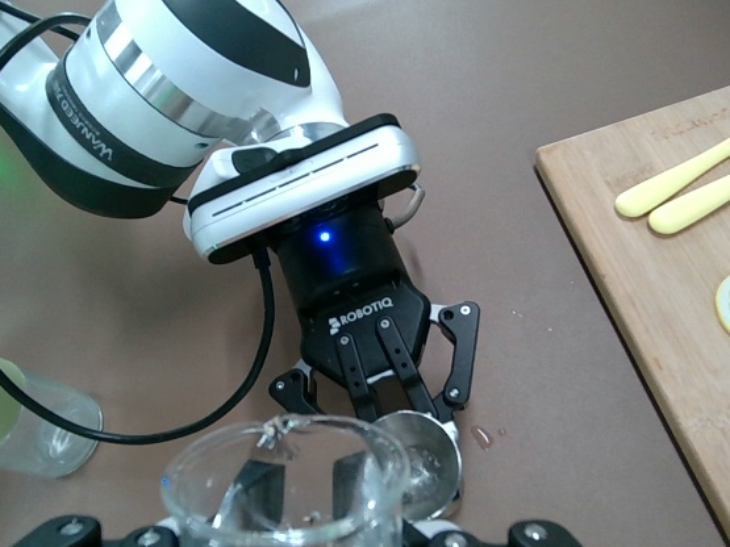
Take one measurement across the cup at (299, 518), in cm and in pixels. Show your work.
Actual size ≈ 5.1 cm
Opposite edges: (172, 518), (400, 518)
Size in the image = 400 - 172 = 228 px
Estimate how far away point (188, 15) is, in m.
0.23
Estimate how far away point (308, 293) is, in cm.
26.9
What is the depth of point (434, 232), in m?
0.43
